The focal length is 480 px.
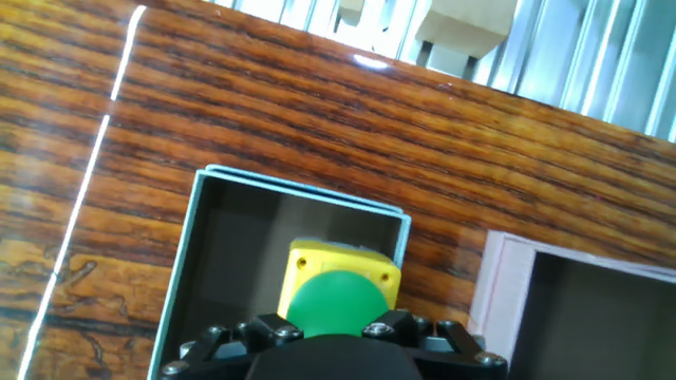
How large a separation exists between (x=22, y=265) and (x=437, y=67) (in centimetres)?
36.8

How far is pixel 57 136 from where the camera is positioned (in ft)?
1.245

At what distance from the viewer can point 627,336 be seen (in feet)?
1.280

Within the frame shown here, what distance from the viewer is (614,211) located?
0.397m

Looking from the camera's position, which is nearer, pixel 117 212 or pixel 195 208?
pixel 195 208

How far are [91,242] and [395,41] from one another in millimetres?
292

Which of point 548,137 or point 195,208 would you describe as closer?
point 195,208

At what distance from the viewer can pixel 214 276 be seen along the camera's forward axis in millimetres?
373

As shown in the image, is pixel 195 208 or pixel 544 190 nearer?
pixel 195 208

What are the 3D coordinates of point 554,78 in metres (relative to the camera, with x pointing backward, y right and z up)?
(-0.397, 0.176, 0.089)

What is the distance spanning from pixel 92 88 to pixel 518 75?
1.128 ft

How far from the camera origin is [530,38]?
396 mm

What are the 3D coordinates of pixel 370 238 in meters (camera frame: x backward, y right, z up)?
(-0.382, 0.023, -0.042)

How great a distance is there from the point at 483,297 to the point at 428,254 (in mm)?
53

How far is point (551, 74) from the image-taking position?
1.301ft

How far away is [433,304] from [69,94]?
1.106ft

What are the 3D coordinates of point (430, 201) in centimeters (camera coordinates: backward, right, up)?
(-39.1, 7.3, -1.3)

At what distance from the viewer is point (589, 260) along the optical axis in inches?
12.79

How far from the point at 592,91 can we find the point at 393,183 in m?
0.182

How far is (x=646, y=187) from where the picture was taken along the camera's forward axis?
0.398m

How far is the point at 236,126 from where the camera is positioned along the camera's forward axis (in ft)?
1.262
